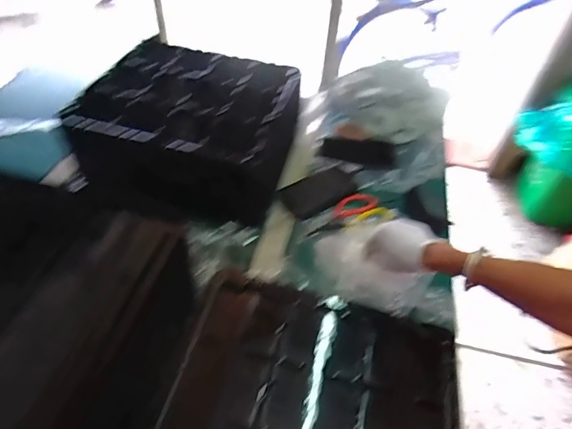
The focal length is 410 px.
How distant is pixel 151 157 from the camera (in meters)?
0.72

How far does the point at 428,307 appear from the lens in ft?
2.16

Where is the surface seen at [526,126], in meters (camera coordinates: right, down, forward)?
(0.988, -0.361, 1.685)

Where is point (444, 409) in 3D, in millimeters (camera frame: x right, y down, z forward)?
(192, 235, 496)

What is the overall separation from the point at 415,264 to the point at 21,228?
478 mm

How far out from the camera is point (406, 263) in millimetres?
560

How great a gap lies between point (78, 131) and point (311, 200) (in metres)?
0.42

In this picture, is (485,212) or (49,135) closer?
(49,135)

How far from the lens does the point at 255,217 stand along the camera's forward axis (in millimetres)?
759

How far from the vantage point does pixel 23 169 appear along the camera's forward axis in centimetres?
89.0

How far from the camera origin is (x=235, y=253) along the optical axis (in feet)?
2.25

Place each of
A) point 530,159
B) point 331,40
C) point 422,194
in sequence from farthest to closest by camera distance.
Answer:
point 530,159
point 331,40
point 422,194

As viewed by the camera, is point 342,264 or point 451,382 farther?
point 342,264

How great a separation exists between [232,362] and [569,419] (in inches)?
51.59

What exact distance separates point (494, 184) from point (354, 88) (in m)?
1.35

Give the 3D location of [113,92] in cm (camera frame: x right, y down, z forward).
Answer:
(-33.2, -23.3, 78.9)

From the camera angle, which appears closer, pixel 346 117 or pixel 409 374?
pixel 409 374

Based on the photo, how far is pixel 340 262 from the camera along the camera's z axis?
66.3 centimetres

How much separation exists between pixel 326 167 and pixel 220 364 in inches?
17.66

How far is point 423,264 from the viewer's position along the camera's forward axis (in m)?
0.55

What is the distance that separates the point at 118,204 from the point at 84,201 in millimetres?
272

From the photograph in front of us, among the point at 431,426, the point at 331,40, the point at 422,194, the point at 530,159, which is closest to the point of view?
the point at 431,426

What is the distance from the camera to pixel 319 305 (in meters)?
0.56
